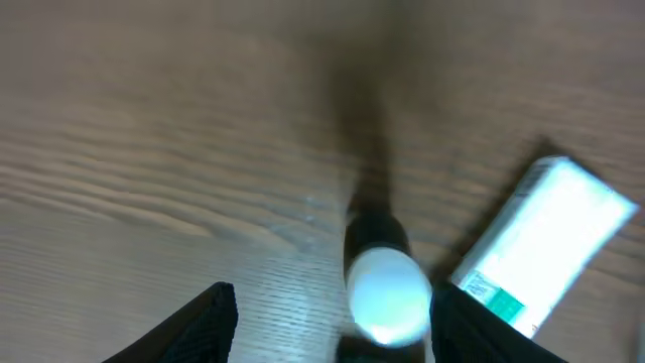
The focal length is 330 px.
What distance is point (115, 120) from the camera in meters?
0.24

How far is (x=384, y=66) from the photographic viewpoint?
0.23 m

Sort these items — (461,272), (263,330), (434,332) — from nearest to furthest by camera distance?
(434,332)
(461,272)
(263,330)

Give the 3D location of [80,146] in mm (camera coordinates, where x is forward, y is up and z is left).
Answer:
(240, 26, 181)

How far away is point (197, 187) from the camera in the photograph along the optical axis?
9.21 inches

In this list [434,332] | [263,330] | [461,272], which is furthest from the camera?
[263,330]

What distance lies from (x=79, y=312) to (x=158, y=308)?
6.2 centimetres

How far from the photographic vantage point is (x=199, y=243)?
0.768 feet

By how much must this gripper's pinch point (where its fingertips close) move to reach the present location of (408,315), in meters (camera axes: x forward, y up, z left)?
(0.017, -0.012, -0.030)

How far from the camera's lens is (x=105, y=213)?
239mm

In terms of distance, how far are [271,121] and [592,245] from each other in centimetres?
21.2

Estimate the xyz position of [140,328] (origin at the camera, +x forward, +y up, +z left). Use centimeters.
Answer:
(23.7, -10.7, 13.5)

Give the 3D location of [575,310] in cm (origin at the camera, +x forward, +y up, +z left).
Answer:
(21.7, -8.6, -16.8)

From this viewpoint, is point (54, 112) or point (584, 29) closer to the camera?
point (584, 29)

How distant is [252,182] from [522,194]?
17.7cm

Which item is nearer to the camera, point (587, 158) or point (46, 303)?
point (587, 158)

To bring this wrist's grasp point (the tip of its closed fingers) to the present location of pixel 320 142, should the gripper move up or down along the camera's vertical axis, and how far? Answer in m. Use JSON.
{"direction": "up", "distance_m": 0.061}

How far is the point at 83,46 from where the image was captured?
0.24 meters

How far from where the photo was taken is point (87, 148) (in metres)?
0.24

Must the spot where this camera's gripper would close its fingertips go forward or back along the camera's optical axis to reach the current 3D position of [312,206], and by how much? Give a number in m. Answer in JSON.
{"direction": "forward", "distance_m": 0.133}

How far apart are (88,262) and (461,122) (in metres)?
0.29

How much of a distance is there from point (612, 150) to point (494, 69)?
3.72 inches

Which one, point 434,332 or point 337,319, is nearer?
point 434,332

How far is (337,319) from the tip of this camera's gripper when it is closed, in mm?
146

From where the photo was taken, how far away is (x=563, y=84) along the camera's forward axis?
8.54 inches

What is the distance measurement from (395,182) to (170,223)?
0.16 metres

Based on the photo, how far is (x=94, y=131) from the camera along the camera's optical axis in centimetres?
23.9
